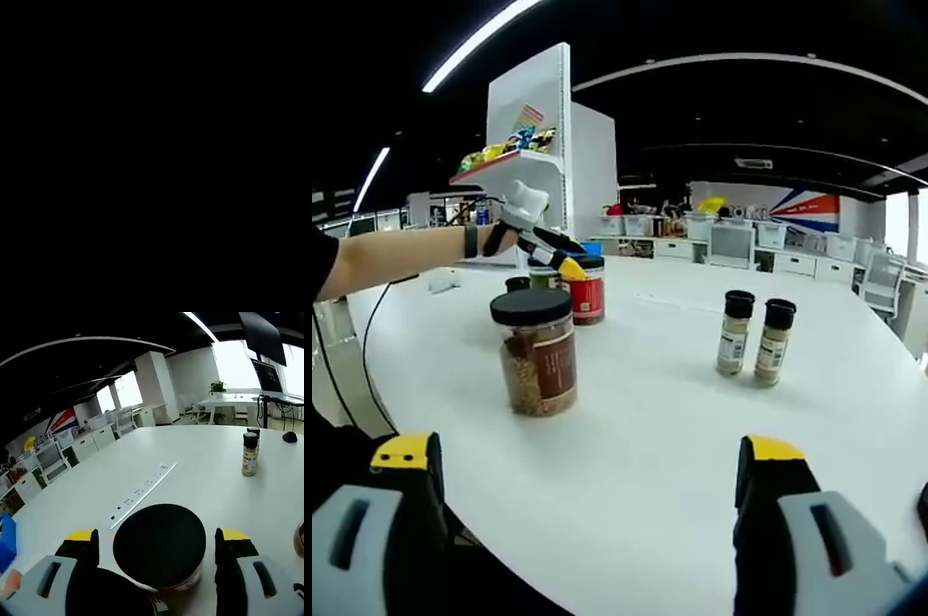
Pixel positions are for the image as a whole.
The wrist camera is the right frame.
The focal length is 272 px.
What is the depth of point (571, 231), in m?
1.412
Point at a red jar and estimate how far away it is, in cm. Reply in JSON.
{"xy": [585, 294], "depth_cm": 49.7}
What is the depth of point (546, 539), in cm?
13.7
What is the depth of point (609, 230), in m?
2.961
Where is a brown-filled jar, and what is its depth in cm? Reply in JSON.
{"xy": [535, 353], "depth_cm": 25.1}
